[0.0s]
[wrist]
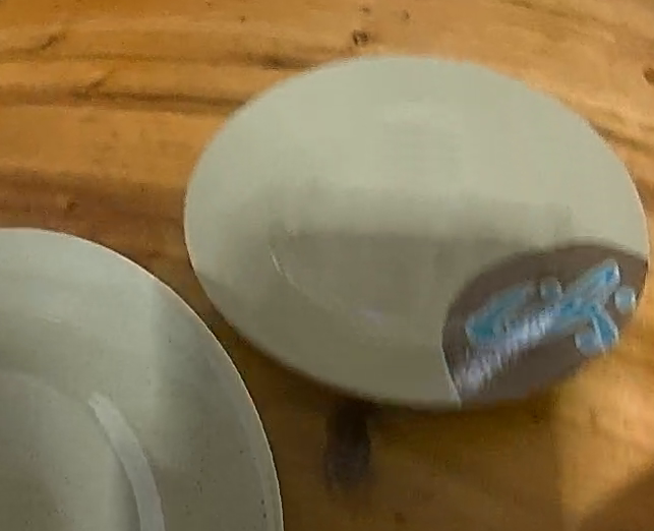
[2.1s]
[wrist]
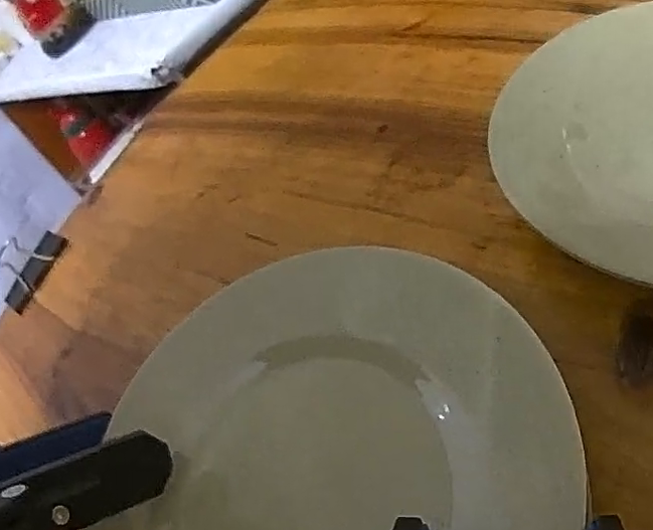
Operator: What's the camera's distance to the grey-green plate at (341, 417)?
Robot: Approximately 163 millimetres.
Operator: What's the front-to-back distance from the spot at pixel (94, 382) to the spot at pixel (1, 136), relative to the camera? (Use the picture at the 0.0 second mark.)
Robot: Approximately 142 millimetres.
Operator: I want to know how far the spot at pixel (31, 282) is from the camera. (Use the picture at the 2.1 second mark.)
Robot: Approximately 335 millimetres.
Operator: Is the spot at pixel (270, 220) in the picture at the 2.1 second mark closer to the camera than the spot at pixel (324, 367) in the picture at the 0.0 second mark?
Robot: No.
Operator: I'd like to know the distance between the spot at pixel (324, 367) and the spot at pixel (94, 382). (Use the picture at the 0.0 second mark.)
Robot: Approximately 60 millimetres.
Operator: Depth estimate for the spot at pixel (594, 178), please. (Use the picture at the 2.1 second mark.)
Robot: Approximately 177 millimetres.
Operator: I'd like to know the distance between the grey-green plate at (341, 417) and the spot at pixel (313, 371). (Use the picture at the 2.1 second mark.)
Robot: Approximately 17 millimetres.
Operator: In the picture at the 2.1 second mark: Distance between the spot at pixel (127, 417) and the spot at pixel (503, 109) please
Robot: Approximately 159 millimetres.
